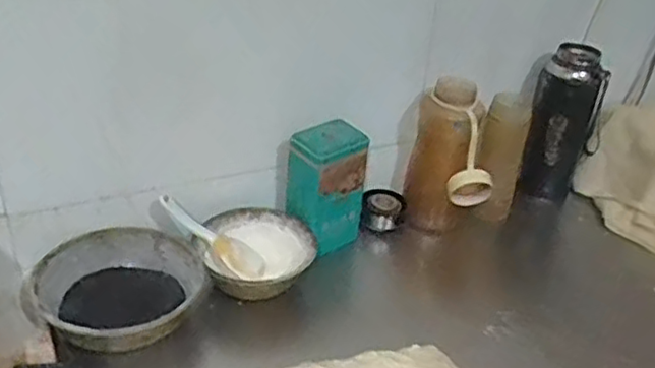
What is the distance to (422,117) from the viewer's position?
92.5 cm

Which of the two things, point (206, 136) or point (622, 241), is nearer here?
point (206, 136)

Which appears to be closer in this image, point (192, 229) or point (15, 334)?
point (15, 334)

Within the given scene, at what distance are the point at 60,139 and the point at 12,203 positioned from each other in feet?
0.31

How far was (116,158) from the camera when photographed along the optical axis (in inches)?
32.55

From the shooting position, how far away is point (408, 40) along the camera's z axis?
91.1 cm

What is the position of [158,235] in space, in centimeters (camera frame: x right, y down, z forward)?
(-21.9, 6.6, 87.5)

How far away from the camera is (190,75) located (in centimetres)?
82.1

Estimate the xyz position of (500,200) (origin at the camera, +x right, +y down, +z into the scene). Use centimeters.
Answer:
(25.6, 2.5, 100.0)

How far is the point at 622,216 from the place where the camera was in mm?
976

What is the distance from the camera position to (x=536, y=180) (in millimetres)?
992

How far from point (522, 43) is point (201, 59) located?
60.2cm

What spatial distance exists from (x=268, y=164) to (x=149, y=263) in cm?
20.1

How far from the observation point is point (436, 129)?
2.973ft

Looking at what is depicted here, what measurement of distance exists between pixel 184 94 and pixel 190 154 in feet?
0.27

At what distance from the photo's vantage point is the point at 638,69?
1.07 meters

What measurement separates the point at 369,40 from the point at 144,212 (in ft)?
1.24

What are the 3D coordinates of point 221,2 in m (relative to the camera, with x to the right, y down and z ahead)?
(-0.126, -0.215, 0.802)

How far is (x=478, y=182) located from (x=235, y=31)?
37.2 cm

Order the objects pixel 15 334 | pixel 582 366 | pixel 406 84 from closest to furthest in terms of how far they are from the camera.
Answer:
pixel 15 334 → pixel 582 366 → pixel 406 84

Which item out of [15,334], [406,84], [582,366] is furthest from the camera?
[406,84]

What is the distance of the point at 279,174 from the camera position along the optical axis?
36.16 inches

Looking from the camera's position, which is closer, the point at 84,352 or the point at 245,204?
the point at 84,352
